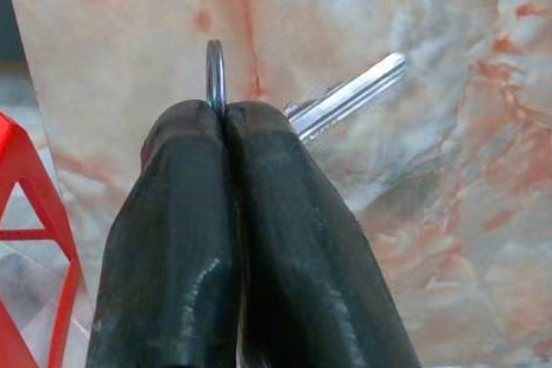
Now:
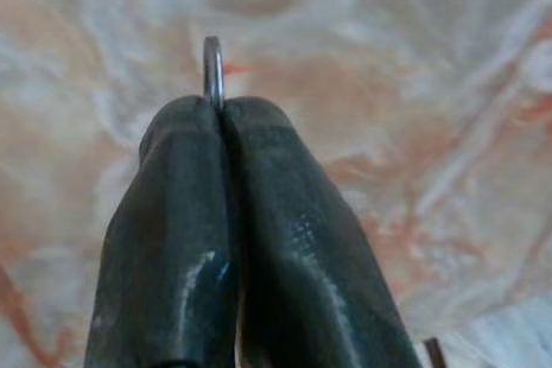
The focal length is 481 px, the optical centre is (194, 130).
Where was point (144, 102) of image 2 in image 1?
[433, 31]
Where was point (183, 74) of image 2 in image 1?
[479, 8]
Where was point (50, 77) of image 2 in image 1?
out of view
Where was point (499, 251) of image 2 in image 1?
out of view
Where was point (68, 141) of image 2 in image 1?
[356, 57]
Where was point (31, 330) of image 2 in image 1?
hidden
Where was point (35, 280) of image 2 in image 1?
hidden
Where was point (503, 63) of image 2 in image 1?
out of view
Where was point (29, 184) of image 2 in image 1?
[309, 90]
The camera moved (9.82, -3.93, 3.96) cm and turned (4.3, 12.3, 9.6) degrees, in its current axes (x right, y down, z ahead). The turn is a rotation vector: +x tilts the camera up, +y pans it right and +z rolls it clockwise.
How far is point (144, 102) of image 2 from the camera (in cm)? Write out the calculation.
Match in image 1: (433, 31)
Lens distortion: small
Corrected for the turn = (433, 31) rotated by (-4.3, -12.3, -9.6) degrees = (298, 47)
Shift in x = 298 - 144 = 154 px
Pixels from centre = 298 - 194 = 104 px
Depth = (focal length · move right - pixels from centre · move ahead) / shift = (481 · 9.82 - 104 · 3.96) / 154 = (4723.42 - 411.84) / 154 = 4311.58 / 154 = 28.0 cm
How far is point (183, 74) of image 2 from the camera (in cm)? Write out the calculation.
Match in image 1: (479, 8)
Lens distortion: small
Corrected for the turn = (479, 8) rotated by (-4.3, -12.3, -9.6) degrees = (332, 22)
Shift in x = 332 - 183 = 149 px
Pixels from centre = 332 - 194 = 138 px
Depth = (focal length · move right - pixels from centre · move ahead) / shift = (481 · 9.82 - 138 · 3.96) / 149 = (4723.42 - 546.48) / 149 = 4176.94 / 149 = 28.0 cm
